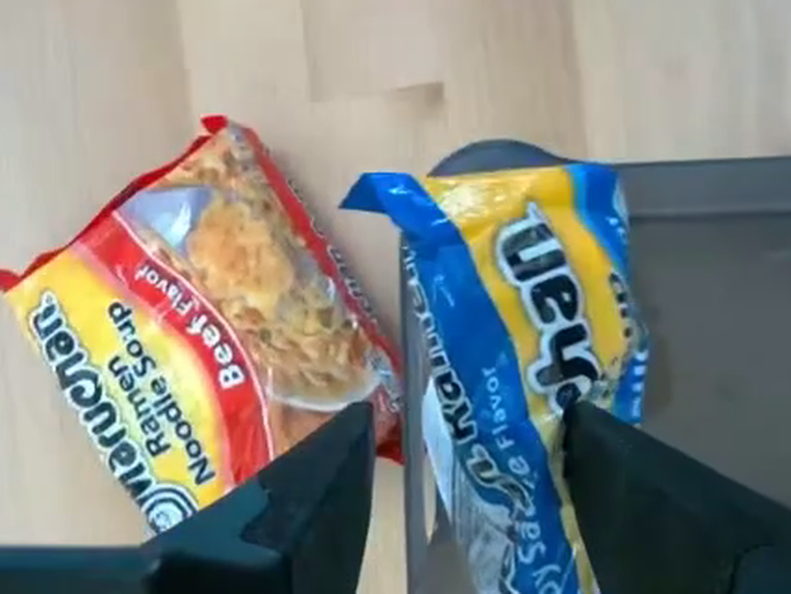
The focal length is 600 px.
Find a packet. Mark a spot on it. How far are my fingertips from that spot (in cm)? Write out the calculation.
Where the fingertips would meet: at (467, 425), depth: about 11.0 cm
Packet: at (194, 314), depth: about 19.6 cm
Forward = object depth - fingertip depth = 19.6 - 11.0 = 8.6 cm
Right of the fingertips: about -8.1 cm
Down from the fingertips: about -2.1 cm
Distance = sqrt(forward^2 + right^2 + down^2) = sqrt(8.6^2 + (-8.1)^2 + (-2.1)^2) = 12.0 cm
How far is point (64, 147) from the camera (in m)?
0.233
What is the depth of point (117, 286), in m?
0.202
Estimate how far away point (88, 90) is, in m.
0.231
